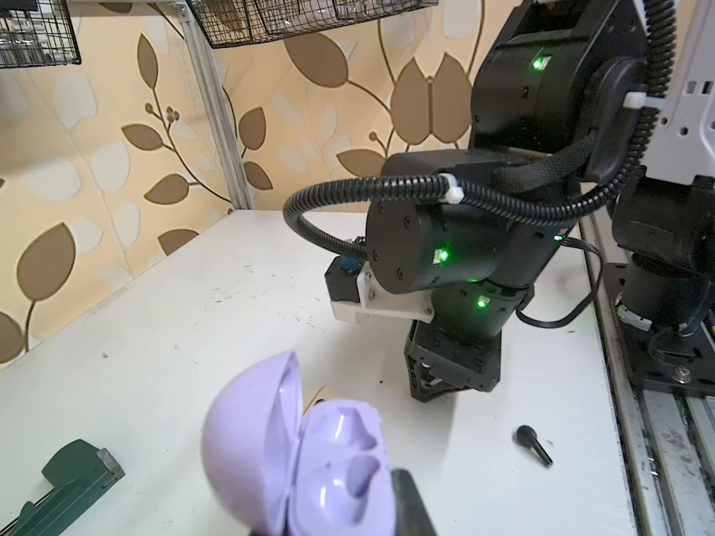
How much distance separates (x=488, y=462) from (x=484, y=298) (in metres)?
0.128

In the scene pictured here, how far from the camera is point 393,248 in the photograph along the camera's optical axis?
205mm

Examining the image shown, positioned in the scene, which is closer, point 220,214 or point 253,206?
point 220,214

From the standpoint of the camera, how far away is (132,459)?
336 mm

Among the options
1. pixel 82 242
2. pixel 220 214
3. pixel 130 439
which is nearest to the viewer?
pixel 130 439

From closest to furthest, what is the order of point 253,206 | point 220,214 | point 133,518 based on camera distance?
point 133,518 < point 220,214 < point 253,206

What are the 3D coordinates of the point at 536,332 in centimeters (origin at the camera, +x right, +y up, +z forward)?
(19.2, -6.5, 41.2)

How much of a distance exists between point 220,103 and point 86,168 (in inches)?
12.73

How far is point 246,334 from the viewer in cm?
47.1

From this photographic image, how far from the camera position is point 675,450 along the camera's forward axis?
28.6 centimetres

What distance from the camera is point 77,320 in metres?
0.553

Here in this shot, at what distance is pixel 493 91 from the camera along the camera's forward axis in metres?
0.229

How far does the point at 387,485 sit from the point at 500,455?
0.271 metres

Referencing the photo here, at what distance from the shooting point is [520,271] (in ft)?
0.796

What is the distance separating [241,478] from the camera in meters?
0.068

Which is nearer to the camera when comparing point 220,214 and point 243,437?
point 243,437

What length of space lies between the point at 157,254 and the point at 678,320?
2.558 feet

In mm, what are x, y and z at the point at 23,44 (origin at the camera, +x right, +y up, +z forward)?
(-344, 215, 378)

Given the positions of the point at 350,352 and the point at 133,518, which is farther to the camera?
the point at 350,352

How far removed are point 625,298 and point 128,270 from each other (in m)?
0.738

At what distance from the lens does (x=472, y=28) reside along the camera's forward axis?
607 millimetres

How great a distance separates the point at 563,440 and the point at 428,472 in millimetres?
110

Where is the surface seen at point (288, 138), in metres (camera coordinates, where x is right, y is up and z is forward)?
(-0.151, 0.263, 0.817)
